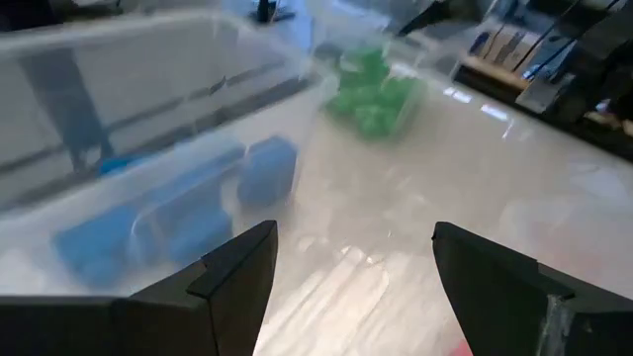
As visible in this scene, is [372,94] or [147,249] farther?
[372,94]

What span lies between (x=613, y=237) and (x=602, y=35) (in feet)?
1.01

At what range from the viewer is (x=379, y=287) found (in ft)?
1.02

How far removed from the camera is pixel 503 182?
44.9cm

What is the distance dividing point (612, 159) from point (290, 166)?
555 mm

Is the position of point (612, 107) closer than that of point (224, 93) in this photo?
No

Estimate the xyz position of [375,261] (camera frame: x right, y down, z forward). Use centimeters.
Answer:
(5.8, 8.2, 33.1)

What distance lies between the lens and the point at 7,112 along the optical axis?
251mm

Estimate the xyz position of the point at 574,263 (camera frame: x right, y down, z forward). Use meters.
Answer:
(0.293, 0.094, 0.363)

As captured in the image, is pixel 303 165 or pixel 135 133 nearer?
pixel 135 133

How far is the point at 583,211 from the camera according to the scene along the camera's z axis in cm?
42.9

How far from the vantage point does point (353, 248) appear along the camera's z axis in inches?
13.34

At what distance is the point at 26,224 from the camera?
0.15 m

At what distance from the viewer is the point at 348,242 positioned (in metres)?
0.34

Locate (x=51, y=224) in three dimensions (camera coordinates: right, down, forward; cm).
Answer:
(-13.0, 2.1, 15.4)

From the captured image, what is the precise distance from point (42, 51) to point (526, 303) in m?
0.34

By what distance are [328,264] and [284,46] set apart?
0.709 feet

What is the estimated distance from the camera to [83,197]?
0.16 meters

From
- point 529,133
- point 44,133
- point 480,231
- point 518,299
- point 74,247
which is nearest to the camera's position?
point 518,299

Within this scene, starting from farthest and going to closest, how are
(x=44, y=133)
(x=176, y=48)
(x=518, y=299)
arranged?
1. (x=176, y=48)
2. (x=44, y=133)
3. (x=518, y=299)

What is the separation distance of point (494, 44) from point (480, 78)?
0.538ft

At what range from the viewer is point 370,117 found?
0.45 meters

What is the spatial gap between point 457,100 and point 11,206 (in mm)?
654
